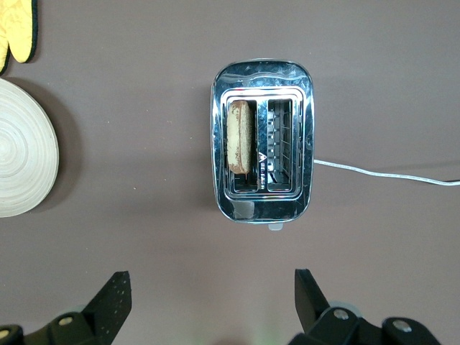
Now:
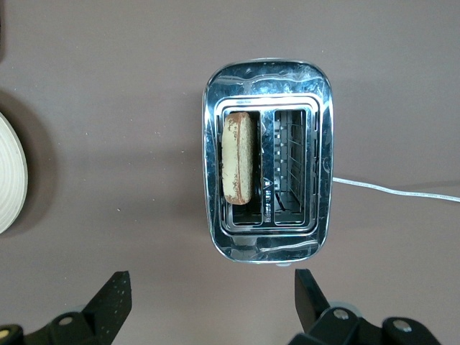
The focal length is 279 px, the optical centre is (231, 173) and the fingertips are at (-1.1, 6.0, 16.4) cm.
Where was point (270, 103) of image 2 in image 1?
[264, 93]
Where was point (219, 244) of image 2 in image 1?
[223, 207]
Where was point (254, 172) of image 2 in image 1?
[252, 153]
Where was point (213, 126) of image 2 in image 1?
[219, 111]
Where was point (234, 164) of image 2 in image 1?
[236, 139]
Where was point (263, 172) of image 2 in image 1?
[259, 150]
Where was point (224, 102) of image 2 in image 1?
[228, 92]
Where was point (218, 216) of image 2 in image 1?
[222, 184]
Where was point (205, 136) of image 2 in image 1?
[213, 120]
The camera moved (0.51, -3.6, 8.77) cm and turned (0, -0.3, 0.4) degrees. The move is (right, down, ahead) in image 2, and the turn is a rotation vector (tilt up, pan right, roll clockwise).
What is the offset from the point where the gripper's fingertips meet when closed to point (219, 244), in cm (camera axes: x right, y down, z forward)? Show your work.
Same point in image 1: (223, 207)
Lens distortion: small
With the camera's turn undone = (223, 207) rotated by (0, 0.3, -0.4) degrees = (225, 207)
Shift in y = 207 - 244 = -37 px
Pixels from centre = 207 - 173 = 34 px
Depth = (focal length * move down - pixels from centre * move ahead) / shift = (279 * (-3.6) - 34 * 8.77) / (-37) = (-1004.4 - 298.18) / (-37) = -1302.58 / (-37) = 35.2 cm
Right of the camera = (x - centre x) * depth / focal length = (219 - 231) * 35.2 / 279 = -1.5 cm
Down from the camera = (y - centre y) * depth / focal length = (244 - 173) * 35.2 / 279 = 9.0 cm
Offset = (right, down, depth) - fingertips = (-1.5, 9.0, 35.2) - (-1.1, 6.0, 16.4) = (-0.4, 3.0, 18.8) cm
If I closed now, would that point be between the fingertips? no
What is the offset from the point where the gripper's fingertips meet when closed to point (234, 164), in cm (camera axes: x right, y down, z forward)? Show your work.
Same point in image 1: (236, 139)
Lens distortion: small
With the camera's turn undone = (236, 139) rotated by (0, 0.3, -0.4) degrees = (237, 139)
Shift in y = 139 - 164 = -25 px
Pixels from centre = 139 - 173 = -34 px
Depth = (focal length * move down - pixels from centre * move ahead) / shift = (279 * (-3.6) - (-34) * 8.77) / (-25) = (-1004.4 - (-298.18)) / (-25) = -706.22 / (-25) = 28.2 cm
Right of the camera = (x - centre x) * depth / focal length = (234 - 231) * 28.2 / 279 = 0.3 cm
Down from the camera = (y - centre y) * depth / focal length = (164 - 173) * 28.2 / 279 = -0.9 cm
Offset = (right, down, depth) - fingertips = (0.3, -0.9, 28.2) - (-1.1, 6.0, 16.4) = (1.4, -6.9, 11.8) cm
If I closed now, would that point be between the fingertips? no
